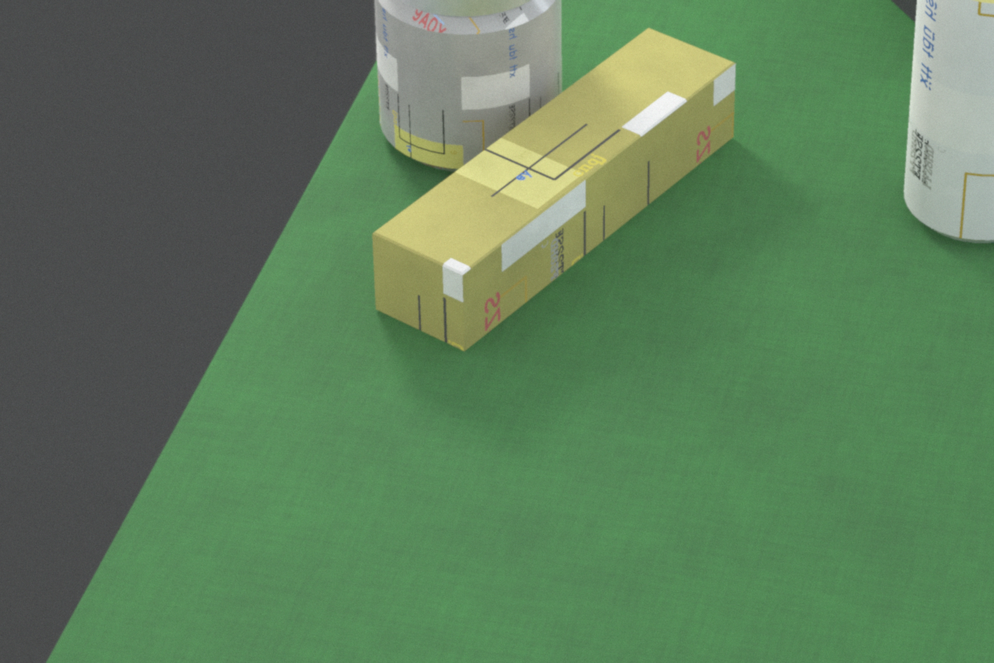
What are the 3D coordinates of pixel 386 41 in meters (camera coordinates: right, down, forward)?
(-0.048, -0.126, 1.508)

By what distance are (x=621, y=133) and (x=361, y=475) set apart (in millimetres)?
209

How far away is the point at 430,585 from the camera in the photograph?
1320 millimetres

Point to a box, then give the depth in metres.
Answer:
[553,189], 1.452 metres

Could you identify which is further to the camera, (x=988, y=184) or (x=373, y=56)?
(x=373, y=56)

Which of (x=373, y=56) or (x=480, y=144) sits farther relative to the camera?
(x=373, y=56)

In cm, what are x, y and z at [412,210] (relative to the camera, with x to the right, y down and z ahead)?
(-3.5, -5.0, 144.1)

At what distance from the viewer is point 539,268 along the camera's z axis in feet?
4.774

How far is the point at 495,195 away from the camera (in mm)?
1449

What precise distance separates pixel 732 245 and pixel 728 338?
0.210 feet

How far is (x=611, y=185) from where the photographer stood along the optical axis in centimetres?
147.8

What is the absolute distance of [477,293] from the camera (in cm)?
142.3

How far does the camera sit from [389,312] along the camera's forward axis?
1.450 meters

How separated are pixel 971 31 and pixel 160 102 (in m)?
1.912

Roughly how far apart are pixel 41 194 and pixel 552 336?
5.786 feet

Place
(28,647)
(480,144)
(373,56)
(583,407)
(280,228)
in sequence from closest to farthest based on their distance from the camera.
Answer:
(583,407) → (480,144) → (28,647) → (280,228) → (373,56)

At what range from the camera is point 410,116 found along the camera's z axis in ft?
4.980

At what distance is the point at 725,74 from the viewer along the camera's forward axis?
59.92 inches
